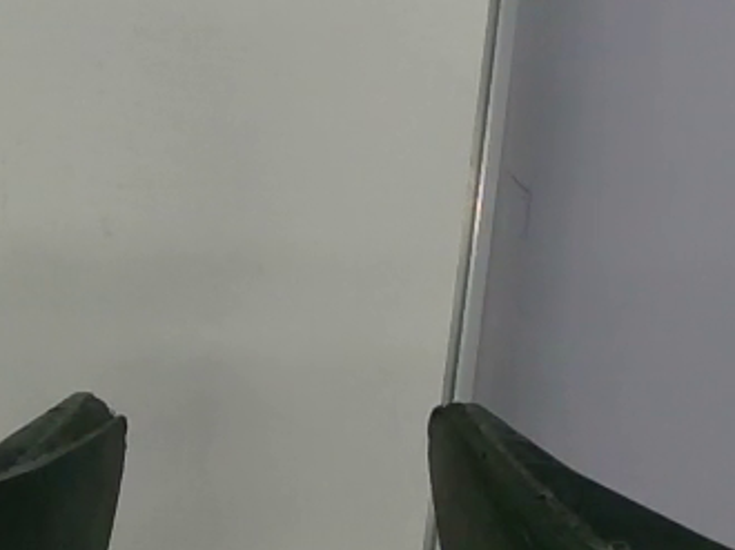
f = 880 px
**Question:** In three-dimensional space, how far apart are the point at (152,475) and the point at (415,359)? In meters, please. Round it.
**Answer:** Looks like 0.12 meters.

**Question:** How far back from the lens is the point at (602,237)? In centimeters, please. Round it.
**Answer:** 37 centimeters.

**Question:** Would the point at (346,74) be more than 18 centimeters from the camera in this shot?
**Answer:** yep

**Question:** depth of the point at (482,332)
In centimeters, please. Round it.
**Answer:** Looks like 40 centimeters.

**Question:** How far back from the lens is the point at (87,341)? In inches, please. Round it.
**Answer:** Roughly 11 inches.

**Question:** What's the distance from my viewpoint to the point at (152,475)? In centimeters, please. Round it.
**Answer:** I'd estimate 30 centimeters.

